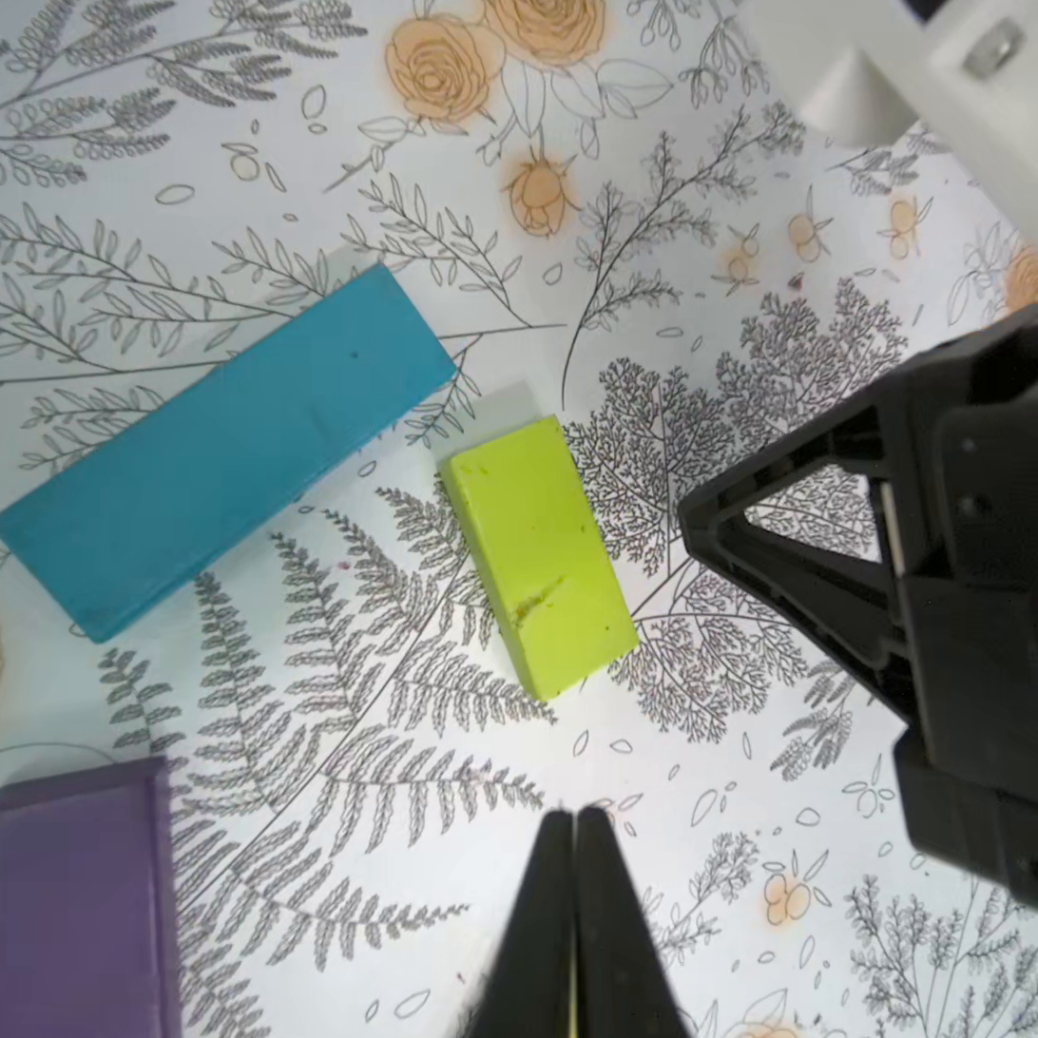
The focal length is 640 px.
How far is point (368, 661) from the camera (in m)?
0.15
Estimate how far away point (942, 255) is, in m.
0.24
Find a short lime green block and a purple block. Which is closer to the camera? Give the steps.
Short lime green block: at (535, 554), depth ≈ 15.5 cm
Purple block: at (68, 906), depth ≈ 11.9 cm
Depths: 11.9 < 15.5
Answer: purple block
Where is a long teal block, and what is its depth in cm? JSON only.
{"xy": [226, 451], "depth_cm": 13.3}
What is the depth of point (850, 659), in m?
0.13
